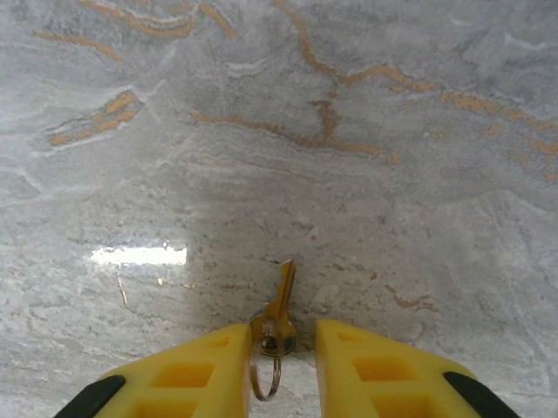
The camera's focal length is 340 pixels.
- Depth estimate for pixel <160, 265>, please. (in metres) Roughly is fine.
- 0.09 metres
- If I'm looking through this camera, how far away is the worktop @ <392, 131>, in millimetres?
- 74 millimetres
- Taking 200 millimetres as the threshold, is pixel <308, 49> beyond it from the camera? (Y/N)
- N
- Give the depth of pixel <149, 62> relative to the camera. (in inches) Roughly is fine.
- 3 inches
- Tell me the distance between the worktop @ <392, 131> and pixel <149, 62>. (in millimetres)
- 54 millimetres
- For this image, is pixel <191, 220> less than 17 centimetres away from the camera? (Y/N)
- Y
